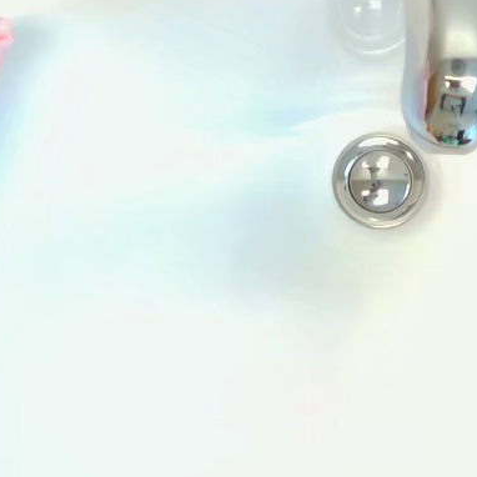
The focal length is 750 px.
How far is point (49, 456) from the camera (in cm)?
41.0
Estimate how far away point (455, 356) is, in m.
0.409
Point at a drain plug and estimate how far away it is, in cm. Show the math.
Position in the image: (381, 174)
Opposite edges: (334, 181), (426, 181)
Size in pixels = 426 − 334 = 92 px
Real size ≈ 5.1 cm
Depth = focal length × real size / size in pixels = 750 × 5.1 / 92 = 41.6 cm
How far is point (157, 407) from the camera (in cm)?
41.1
